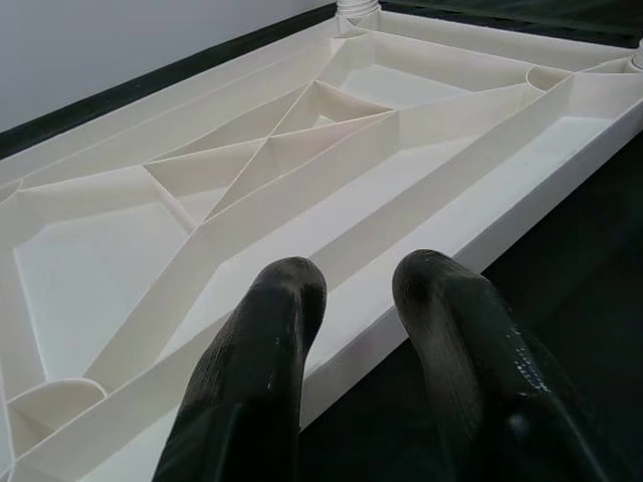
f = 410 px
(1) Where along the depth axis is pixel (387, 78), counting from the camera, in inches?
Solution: Estimated at 12.4 inches.
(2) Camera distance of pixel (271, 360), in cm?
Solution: The camera is 6.1 centimetres from pixel (271, 360).
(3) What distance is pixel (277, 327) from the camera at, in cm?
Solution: The depth is 6.7 centimetres.
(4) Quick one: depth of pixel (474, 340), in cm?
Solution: Looks like 6.4 centimetres.
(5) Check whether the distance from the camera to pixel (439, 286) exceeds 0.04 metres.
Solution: Yes
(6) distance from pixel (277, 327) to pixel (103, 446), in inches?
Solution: Close to 3.6 inches.
